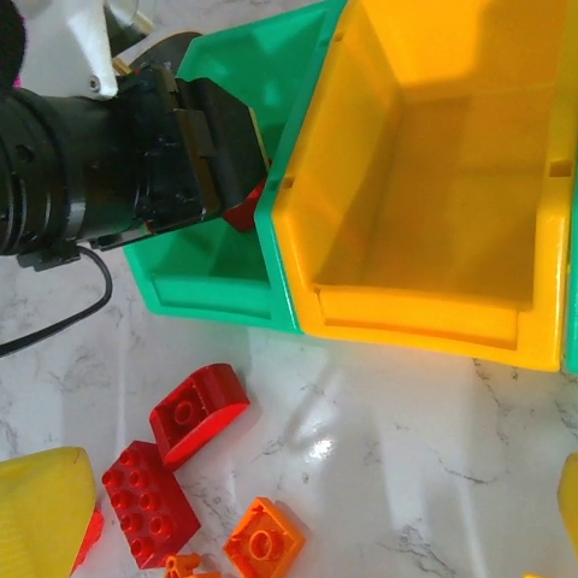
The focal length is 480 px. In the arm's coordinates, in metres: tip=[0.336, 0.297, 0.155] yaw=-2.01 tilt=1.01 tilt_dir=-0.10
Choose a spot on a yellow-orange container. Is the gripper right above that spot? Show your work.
Yellow-orange container: at (419, 313)
Spot straight below the gripper: (479, 515)
Gap right in the picture: about -0.005 m
Gap up in the picture: about 0.077 m
Picture right, in the arm's axes = (cos(yaw), sin(yaw)) = (cos(-2.01), sin(-2.01)) = (-0.425, -0.905)
Picture up, in the arm's axes = (-sin(yaw), cos(yaw)) = (0.905, -0.425)
Move = gap right * picture right + gap up * picture up = -0.005 * (-0.425, -0.905) + 0.077 * (0.905, -0.425) = (0.072, -0.028) m
New position = tip + move = (0.336, 0.297) + (0.072, -0.028) = (0.408, 0.269) m
Distance to move = sqrt(0.072^2 + (-0.028)^2) = 0.077 m
Lined up (within 0.02 m)? 0.077 >= 0.02, so no
